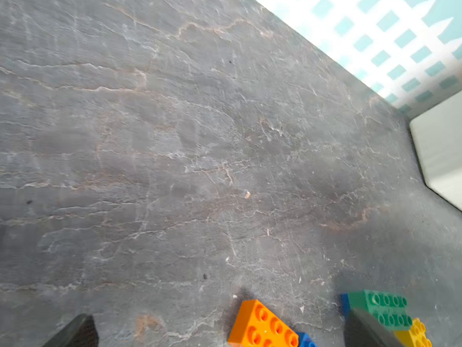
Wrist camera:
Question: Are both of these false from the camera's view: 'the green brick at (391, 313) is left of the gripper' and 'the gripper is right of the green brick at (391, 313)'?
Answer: Yes

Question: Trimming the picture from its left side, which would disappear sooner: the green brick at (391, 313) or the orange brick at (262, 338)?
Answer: The orange brick

